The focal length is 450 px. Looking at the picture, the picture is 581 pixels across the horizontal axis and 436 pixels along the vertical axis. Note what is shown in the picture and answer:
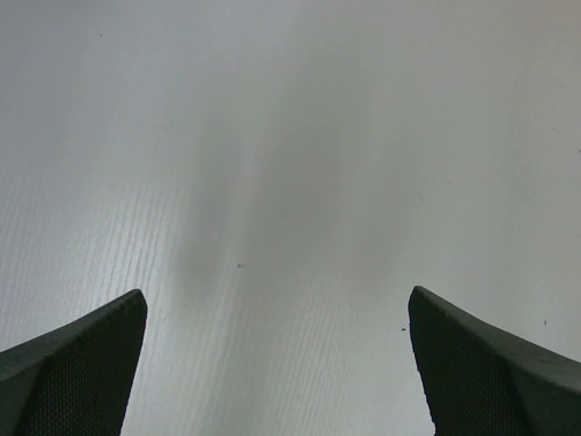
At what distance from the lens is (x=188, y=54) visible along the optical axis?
303mm

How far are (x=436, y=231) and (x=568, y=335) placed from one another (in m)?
0.14

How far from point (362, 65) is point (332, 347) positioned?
0.659 feet

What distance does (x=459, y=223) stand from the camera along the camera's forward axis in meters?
0.34

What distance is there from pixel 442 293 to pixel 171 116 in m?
0.23

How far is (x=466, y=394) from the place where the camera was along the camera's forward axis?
3.95 inches

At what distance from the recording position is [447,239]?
0.34m

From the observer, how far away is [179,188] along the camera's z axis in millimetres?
299

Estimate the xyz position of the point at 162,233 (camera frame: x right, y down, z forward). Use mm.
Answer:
(-85, 10, 296)

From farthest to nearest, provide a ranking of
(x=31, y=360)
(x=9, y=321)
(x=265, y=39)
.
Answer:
(x=265, y=39) → (x=9, y=321) → (x=31, y=360)

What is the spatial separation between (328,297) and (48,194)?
198mm

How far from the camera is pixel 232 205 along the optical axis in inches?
12.02

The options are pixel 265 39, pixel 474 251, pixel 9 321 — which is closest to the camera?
pixel 9 321

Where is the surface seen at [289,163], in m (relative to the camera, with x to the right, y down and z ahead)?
(-0.001, -0.037, 0.314)

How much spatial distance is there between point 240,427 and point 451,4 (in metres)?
0.34

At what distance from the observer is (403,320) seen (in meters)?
0.33

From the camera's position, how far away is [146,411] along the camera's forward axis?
0.29 meters

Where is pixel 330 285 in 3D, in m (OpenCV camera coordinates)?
(0.028, 0.048, 0.317)

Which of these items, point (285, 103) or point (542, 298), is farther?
point (542, 298)

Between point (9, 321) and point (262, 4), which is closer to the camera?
point (9, 321)

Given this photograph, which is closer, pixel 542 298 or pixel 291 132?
pixel 291 132

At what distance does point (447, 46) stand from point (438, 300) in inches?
10.59

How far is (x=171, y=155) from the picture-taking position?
0.30m
